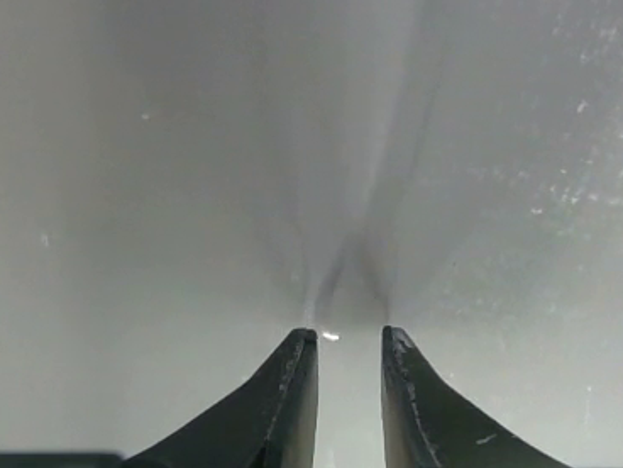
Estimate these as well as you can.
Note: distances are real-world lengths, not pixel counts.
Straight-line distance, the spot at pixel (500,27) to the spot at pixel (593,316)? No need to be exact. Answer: 7 cm
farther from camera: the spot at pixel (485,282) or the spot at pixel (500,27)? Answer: the spot at pixel (485,282)
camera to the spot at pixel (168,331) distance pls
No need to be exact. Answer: 16 cm
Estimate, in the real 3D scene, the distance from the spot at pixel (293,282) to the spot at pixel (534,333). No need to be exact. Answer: 6 cm
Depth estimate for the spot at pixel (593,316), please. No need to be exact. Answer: 15 cm
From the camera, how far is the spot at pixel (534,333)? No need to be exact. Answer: 15 cm
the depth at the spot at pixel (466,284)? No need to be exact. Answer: 15 cm
